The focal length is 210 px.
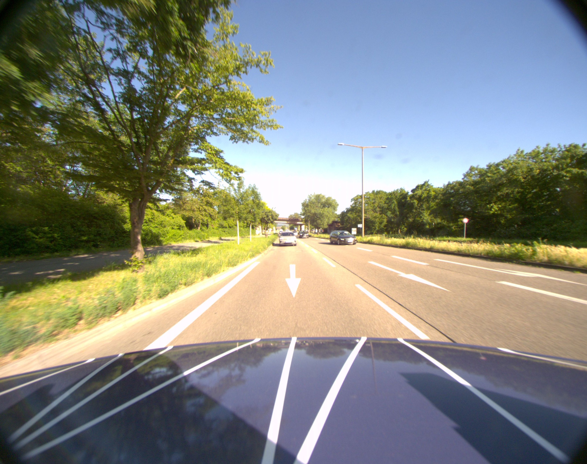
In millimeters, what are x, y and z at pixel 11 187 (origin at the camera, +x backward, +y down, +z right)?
(-10130, -2286, -13899)

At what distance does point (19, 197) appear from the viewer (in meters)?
10.3

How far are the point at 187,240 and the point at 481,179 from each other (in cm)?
4172

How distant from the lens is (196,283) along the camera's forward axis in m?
5.90

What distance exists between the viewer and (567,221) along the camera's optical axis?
72.6ft

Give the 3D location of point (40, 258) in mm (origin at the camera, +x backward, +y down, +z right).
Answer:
(-10355, 1217, -12776)

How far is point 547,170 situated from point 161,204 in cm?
3567

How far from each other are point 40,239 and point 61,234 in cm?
81

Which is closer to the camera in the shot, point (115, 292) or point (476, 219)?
point (115, 292)

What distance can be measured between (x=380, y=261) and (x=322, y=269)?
14.3ft

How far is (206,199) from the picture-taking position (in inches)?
1237

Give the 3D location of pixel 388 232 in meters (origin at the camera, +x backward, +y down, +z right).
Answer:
(-69.68, -0.57, 31.90)

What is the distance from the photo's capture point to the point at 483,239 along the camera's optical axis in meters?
29.9

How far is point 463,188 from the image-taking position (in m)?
32.1

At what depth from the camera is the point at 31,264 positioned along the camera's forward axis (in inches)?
361

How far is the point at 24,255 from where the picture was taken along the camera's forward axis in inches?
400

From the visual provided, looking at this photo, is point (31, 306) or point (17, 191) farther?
point (17, 191)

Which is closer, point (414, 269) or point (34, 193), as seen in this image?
point (414, 269)

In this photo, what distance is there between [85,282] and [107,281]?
51 cm

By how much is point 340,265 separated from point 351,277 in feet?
9.48

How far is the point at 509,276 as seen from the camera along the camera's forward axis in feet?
26.1

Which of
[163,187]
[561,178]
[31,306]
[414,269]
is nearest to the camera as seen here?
[31,306]

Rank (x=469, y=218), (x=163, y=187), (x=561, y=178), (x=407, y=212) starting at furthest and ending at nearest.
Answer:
(x=407, y=212), (x=469, y=218), (x=561, y=178), (x=163, y=187)
